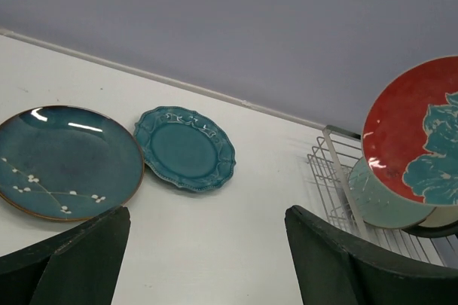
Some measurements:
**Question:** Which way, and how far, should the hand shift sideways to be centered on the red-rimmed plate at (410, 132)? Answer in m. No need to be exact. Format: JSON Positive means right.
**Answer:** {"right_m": 0.30}

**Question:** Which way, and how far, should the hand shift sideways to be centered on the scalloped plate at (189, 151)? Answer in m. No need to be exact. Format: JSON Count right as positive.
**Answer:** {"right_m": -0.05}

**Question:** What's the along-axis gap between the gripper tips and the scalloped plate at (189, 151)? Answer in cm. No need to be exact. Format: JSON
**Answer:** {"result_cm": 32}

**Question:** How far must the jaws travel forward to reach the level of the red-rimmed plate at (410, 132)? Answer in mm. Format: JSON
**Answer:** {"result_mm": 259}

